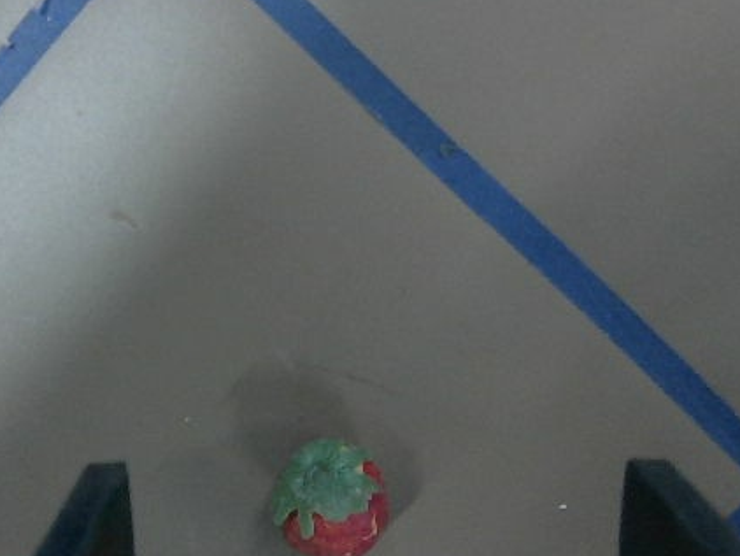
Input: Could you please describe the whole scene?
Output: The camera looks down at a plain greyish surface marked with strips of blue tape. A red strawberry with a green leafy top sits near the bottom edge, casting soft shadows. The dark tips of the gripper show at the lower left and lower right.
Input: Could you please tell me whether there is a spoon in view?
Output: No, there is no spoon in view.
Input: I want to know how far the berry seen at (330, 502) is from the camera. [centimetres]
Output: 22.0 cm.
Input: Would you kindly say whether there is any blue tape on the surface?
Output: Yes, there are strips of blue tape on the surface.
